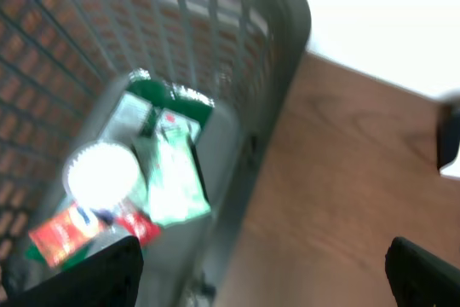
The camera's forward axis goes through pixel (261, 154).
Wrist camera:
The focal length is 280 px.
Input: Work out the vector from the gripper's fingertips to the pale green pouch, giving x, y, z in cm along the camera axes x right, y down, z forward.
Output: (-12.0, 3.5, 30.1)
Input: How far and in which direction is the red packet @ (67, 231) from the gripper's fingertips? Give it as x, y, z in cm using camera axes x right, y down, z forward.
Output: (-24.8, 6.6, 25.6)
